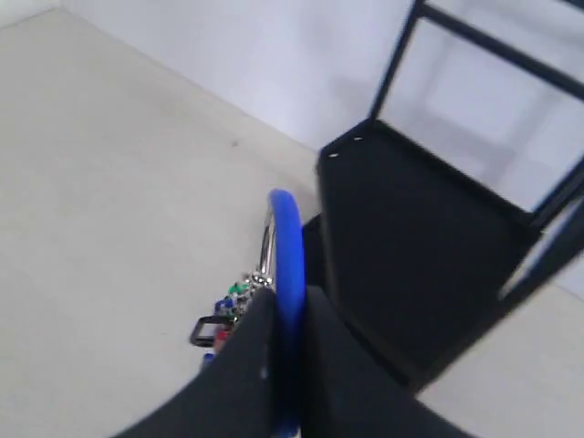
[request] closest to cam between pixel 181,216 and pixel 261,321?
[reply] Pixel 261,321.
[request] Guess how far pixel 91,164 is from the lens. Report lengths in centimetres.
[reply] 70.6 cm.
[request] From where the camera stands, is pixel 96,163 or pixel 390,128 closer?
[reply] Pixel 390,128.
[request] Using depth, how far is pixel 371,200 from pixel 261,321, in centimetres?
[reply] 40.0 cm.
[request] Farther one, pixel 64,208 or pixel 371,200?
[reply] Pixel 64,208.
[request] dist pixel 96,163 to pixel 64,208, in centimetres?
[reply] 9.7 cm.
